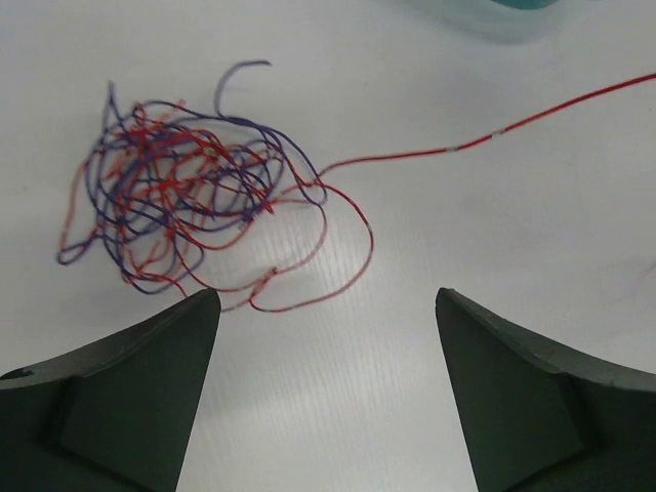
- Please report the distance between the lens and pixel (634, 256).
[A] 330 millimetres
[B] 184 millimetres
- A
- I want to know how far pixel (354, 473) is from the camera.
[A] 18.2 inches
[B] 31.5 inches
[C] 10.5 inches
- C
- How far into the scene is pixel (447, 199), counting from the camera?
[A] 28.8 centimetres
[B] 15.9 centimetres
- A
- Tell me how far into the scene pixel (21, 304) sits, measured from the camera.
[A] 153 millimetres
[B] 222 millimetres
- B
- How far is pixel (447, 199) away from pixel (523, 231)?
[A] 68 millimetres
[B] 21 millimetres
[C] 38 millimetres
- A
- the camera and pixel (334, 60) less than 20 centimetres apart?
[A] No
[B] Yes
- A
